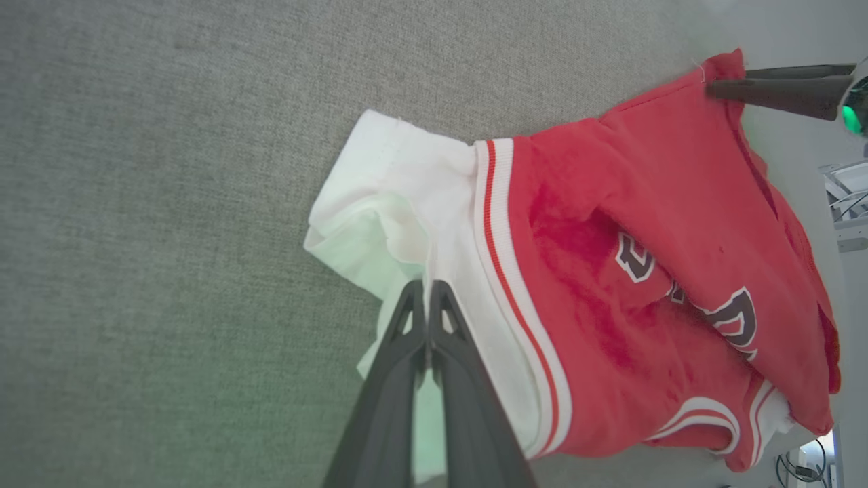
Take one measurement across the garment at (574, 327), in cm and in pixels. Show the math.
Real span ≈ 13.5 cm
Endpoints: (550, 129), (591, 455)
Apparent span = √((591 − 550)² + (455 − 129)²) = 329 px
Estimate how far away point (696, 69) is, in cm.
22.2
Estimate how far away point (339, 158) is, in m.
0.118
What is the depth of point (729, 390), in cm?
19.7
